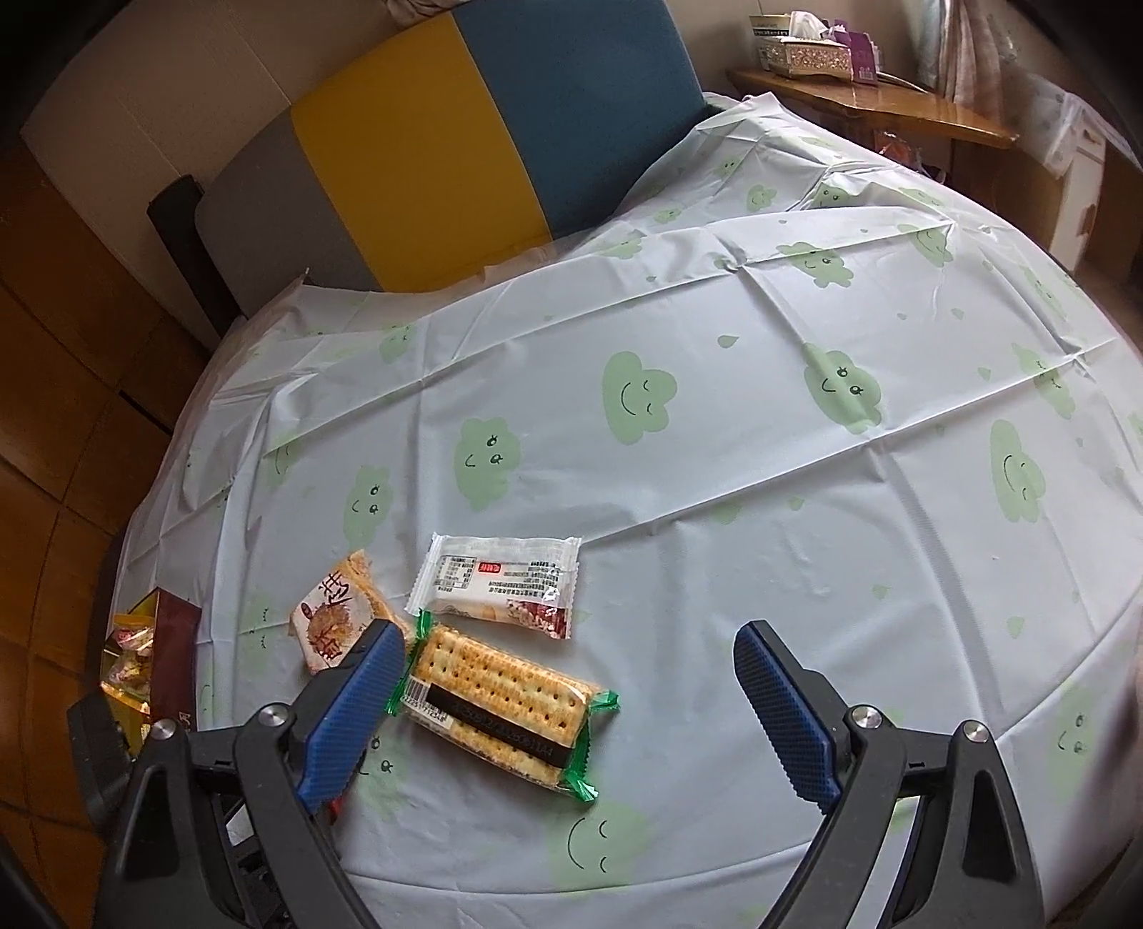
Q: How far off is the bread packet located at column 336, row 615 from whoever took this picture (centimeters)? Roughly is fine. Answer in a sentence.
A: From the viewpoint of this photo, the bread packet located at column 336, row 615 is 21 centimeters away.
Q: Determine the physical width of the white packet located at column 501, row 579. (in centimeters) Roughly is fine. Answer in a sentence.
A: The real-world width of the white packet located at column 501, row 579 is close to 4 centimeters.
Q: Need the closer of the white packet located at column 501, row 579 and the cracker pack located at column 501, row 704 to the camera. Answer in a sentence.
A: Of the white packet located at column 501, row 579 and the cracker pack located at column 501, row 704, the one in front from the camera's view is the cracker pack.
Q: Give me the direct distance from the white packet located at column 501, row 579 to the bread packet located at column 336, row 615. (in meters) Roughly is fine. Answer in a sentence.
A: Taking depth into account, the white packet located at column 501, row 579 and the bread packet located at column 336, row 615 are 0.10 meters apart.
